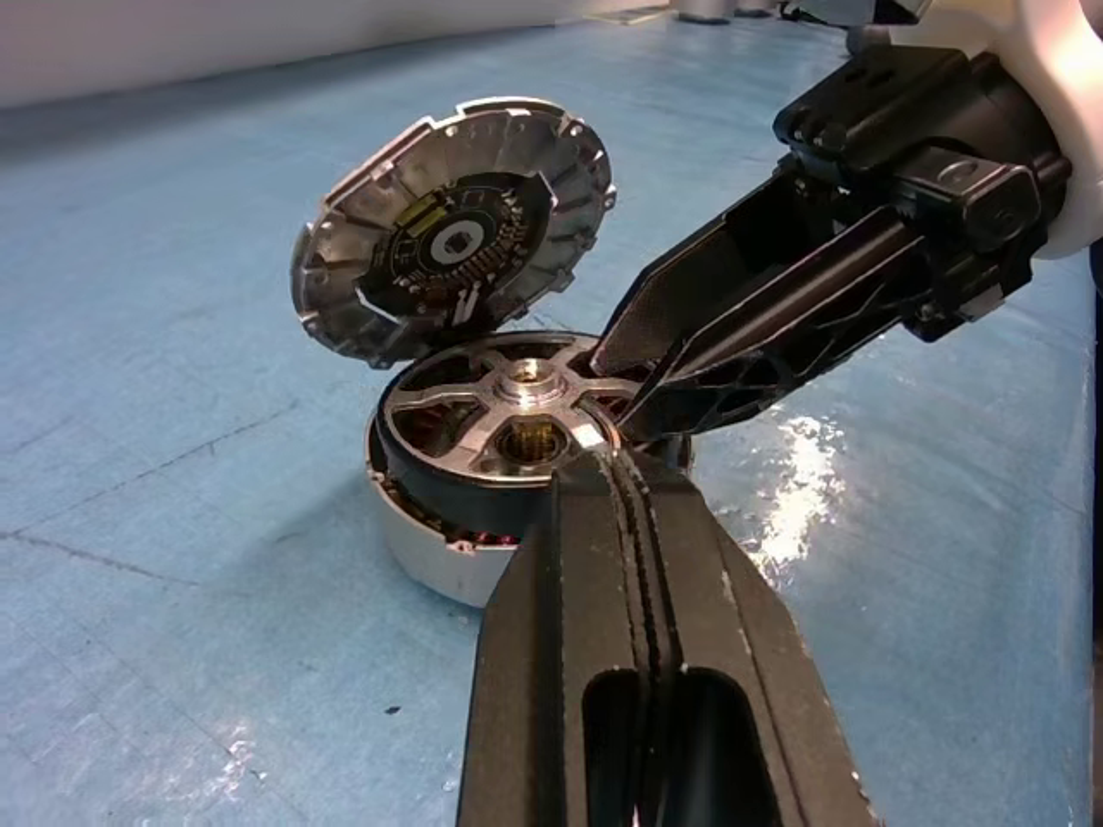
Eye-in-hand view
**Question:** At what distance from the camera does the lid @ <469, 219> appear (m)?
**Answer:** 0.170 meters

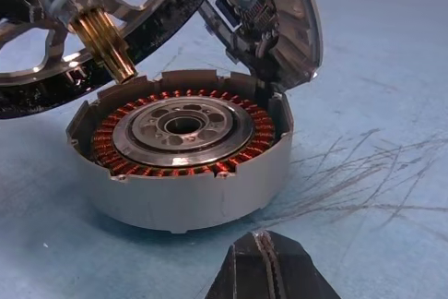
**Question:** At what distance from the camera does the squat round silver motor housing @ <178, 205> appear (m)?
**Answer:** 0.128 meters

